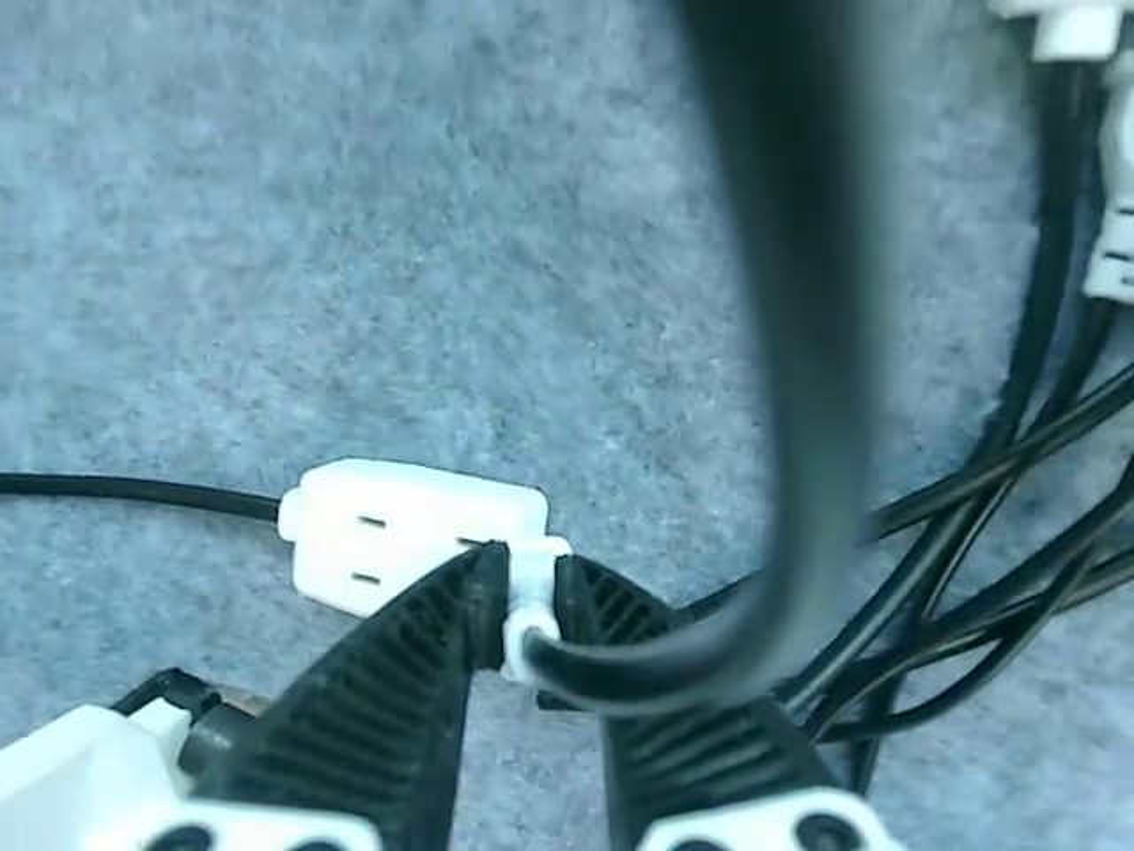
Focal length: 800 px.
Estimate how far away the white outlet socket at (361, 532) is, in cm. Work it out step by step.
Physical size ≈ 4.4 cm
Edges: (292, 562), (486, 480)
Apparent size = √((486 - 292)² + (562 - 480)²) = 211 px
Distance = focal length × physical size / apparent size = 800 × 4.4 / 211 = 16.7 cm
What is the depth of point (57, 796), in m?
0.151
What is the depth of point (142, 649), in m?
0.197
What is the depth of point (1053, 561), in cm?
13.8
